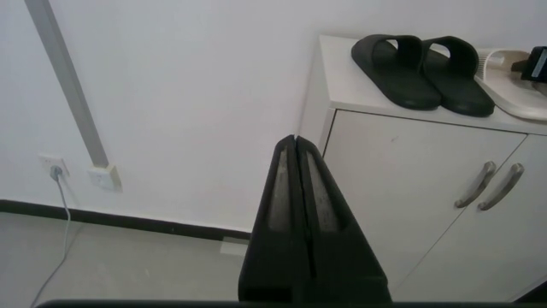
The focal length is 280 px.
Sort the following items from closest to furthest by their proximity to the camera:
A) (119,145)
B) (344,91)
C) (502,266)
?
1. (344,91)
2. (502,266)
3. (119,145)

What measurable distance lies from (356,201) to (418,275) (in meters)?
0.308

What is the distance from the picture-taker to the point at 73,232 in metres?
1.020

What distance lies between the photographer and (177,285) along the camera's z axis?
939mm

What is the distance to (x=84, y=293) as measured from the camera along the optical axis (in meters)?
0.845

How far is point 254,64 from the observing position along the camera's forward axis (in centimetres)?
64.3

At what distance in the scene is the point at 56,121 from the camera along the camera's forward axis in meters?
0.777

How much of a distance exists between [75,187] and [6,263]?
1.122 feet

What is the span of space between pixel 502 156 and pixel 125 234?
1137mm

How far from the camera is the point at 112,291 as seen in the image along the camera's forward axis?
90.3 cm

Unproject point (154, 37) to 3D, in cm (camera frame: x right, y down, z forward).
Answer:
(-26.3, -27.2, 62.1)

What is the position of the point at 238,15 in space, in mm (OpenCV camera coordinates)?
(-68, -303, 588)

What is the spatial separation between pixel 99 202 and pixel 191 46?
704 millimetres

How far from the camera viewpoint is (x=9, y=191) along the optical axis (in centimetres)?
98.7

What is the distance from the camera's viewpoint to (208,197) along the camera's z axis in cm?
93.2

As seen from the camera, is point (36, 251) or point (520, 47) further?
point (36, 251)

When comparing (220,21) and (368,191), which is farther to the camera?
(220,21)

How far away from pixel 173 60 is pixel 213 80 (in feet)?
0.337

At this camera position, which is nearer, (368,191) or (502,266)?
(368,191)

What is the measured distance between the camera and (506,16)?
563mm

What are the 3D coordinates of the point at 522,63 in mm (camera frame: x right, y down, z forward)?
(416, -152, 440)

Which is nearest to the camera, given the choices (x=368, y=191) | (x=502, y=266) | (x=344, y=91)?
(x=344, y=91)

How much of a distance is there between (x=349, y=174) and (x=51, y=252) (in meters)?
1.091
